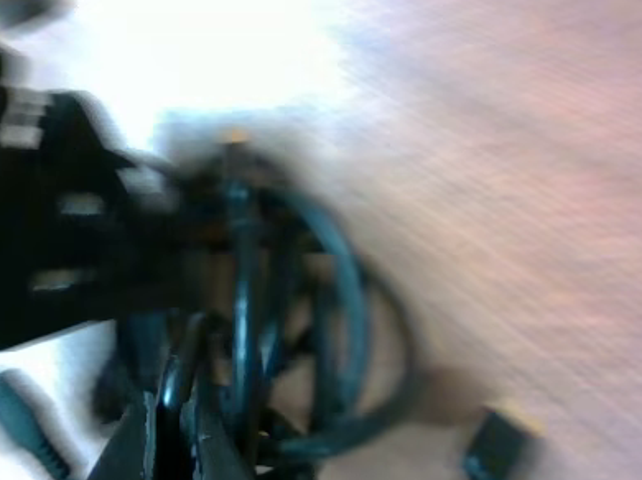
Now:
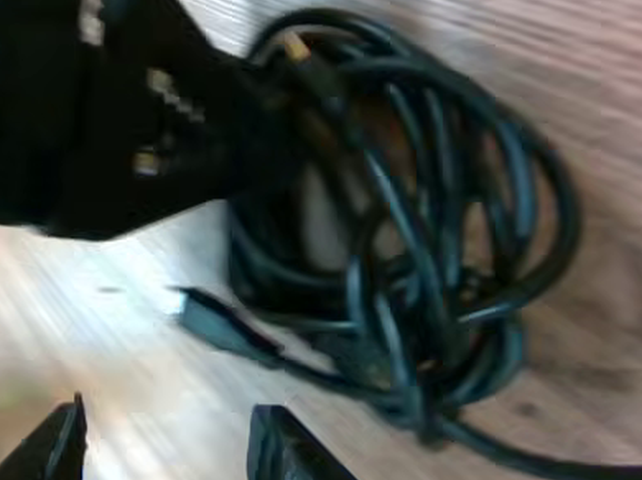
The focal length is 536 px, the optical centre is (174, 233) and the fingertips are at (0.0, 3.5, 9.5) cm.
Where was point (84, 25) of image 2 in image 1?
[8, 134]
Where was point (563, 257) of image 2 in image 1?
[387, 414]
